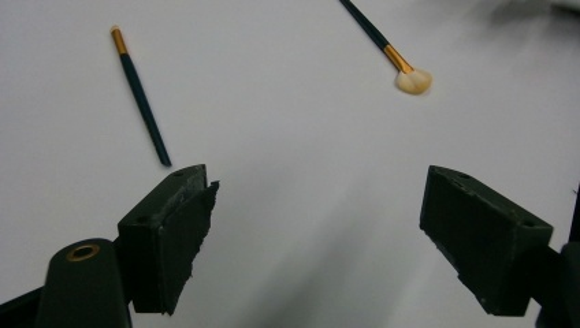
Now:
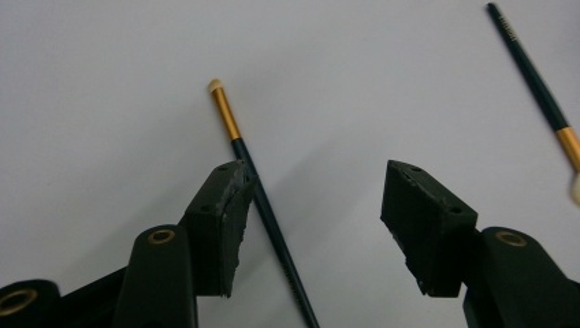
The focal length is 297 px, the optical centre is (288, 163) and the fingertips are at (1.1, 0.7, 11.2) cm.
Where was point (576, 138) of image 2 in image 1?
[395, 50]
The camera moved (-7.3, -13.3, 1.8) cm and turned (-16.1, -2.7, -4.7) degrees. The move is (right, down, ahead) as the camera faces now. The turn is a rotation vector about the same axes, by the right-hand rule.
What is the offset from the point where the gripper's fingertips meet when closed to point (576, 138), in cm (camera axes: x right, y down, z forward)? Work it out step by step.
In image 1: (395, 50)
Lens distortion: small
With the camera's turn undone = (395, 50) rotated by (16.1, 2.7, 4.7) degrees = (445, -52)
Parallax in y = -52 - 138 = -190 px
Pixels from centre = -52 - 163 = -215 px
Depth = (focal length · move down - pixels from centre · move ahead) / parallax = (297 · (-13.3) - (-215) · 1.8) / (-190) = (-3950.1 - (-387)) / (-190) = -3563.1 / (-190) = 18.8 cm
Right of the camera ≈ 18.4 cm
Down from the camera ≈ -1.6 cm
Offset = (right, down, depth) - fingertips = (18.4, -1.6, 18.8) - (1.1, 0.7, 11.2) = (17.3, -2.3, 7.6) cm
Would closing now pinch that exact spot? no
